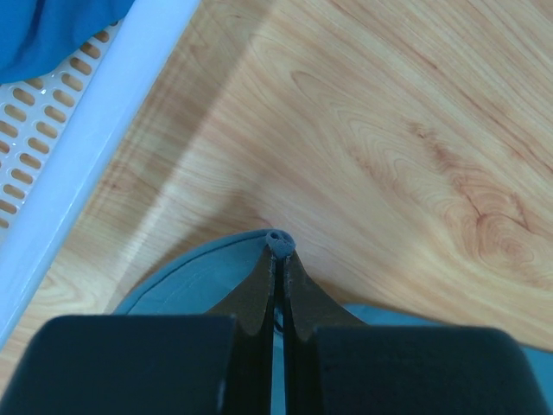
How far back from the lens is the spot at 270,307?
A. 83 millimeters
B. 45 millimeters
A. 83 millimeters

Quick one: depth of the spot at 445,170?
A. 147 millimeters
B. 230 millimeters
B. 230 millimeters

Roughly how far is the spot at 483,143 from the spot at 270,307 in the actual scene?
A. 117 millimeters
B. 216 millimeters
B. 216 millimeters

the spot at 380,281 further than 100 millimeters from cam
A. No
B. Yes
B. Yes

does the camera sit more than 90 millimeters from the spot at 225,238
A. Yes
B. No
A. Yes

